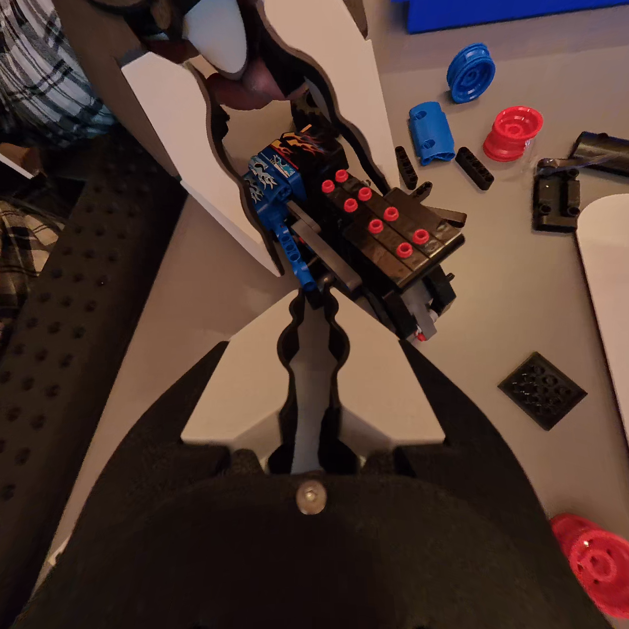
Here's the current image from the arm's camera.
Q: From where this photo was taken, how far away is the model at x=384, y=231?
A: 0.11 metres.
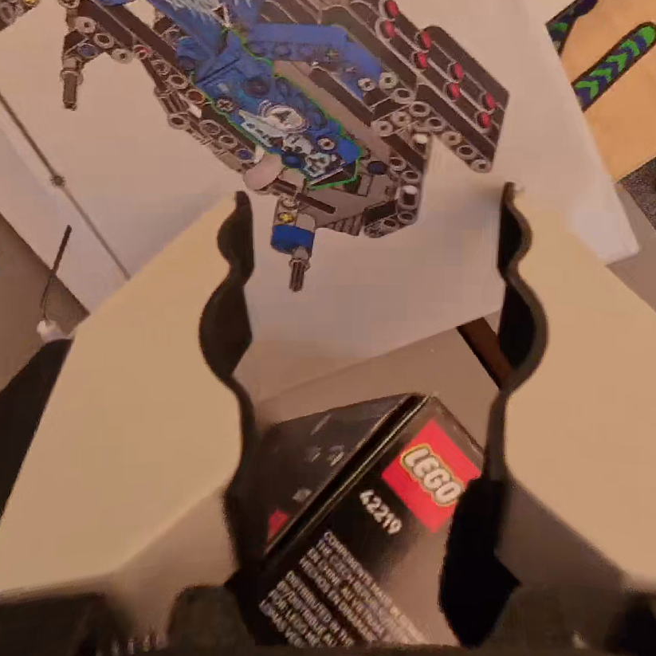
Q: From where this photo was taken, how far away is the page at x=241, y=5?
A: 0.14 metres.
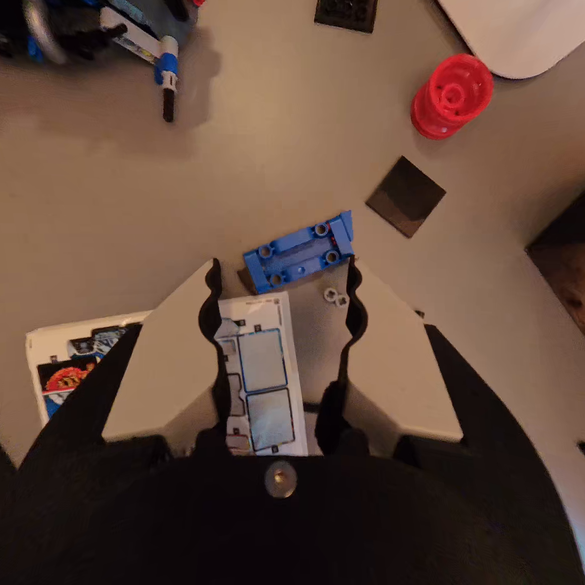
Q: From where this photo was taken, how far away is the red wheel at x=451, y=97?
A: 0.14 metres.
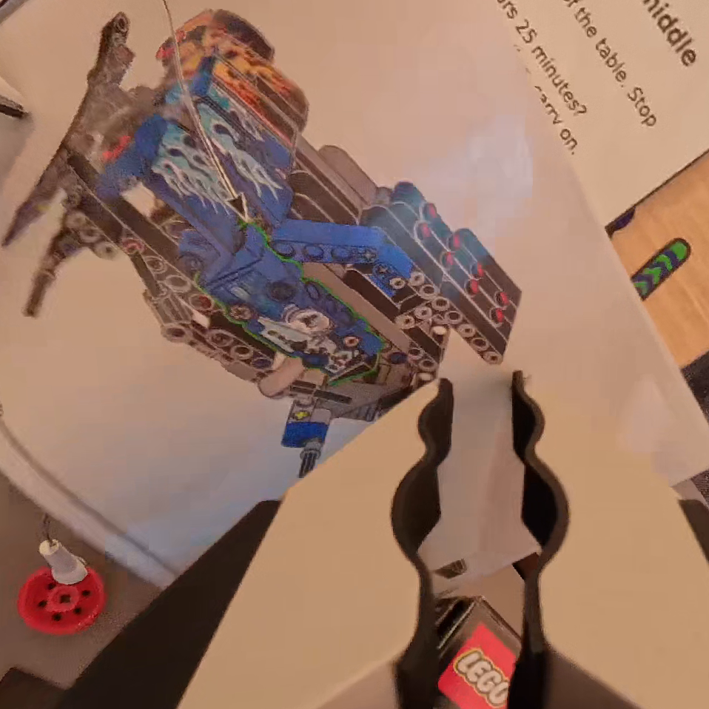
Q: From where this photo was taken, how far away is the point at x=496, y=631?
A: 0.15 metres.
